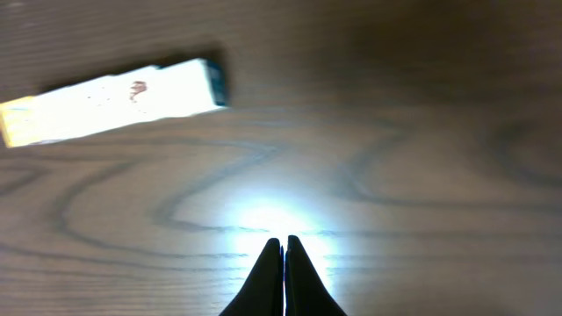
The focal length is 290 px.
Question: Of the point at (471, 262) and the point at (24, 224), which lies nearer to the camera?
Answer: The point at (471, 262)

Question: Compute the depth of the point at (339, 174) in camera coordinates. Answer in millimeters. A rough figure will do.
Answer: About 197 mm

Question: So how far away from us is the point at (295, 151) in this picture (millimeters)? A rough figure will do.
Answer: About 199 mm

